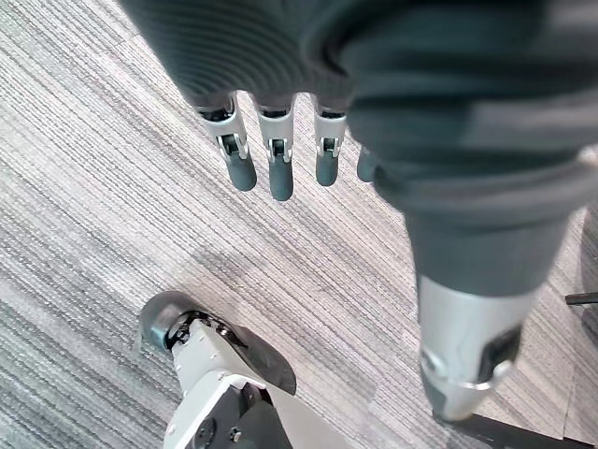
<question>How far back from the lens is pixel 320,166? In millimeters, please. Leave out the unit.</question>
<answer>173</answer>
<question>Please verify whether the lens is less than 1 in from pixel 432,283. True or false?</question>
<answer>false</answer>
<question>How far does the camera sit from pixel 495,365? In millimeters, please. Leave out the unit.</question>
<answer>60</answer>
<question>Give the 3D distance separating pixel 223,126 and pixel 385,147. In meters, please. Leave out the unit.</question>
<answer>0.093</answer>
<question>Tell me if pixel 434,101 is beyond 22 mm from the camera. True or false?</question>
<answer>true</answer>
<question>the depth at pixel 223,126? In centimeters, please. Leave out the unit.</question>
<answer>12.4</answer>
